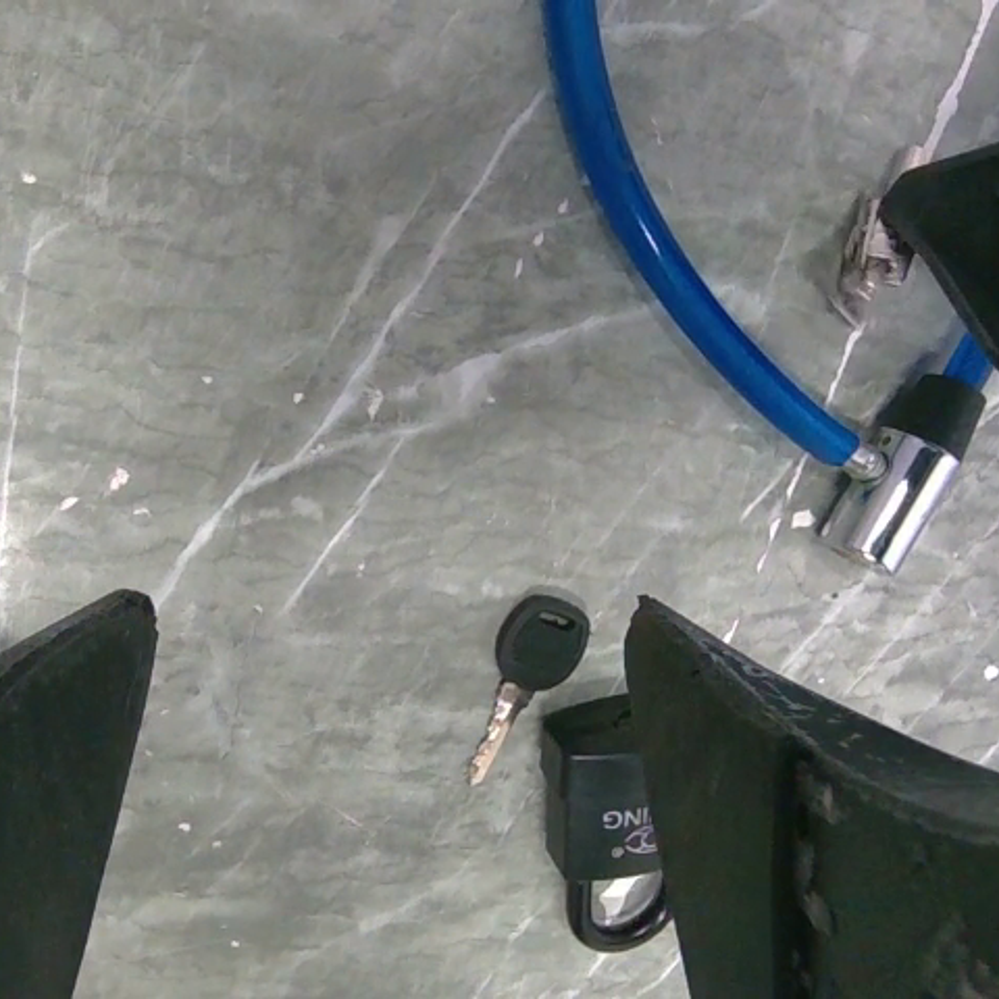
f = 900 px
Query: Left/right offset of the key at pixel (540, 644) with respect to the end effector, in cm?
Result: Right by 3.9 cm
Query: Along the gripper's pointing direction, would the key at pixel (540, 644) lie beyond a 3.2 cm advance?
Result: Yes
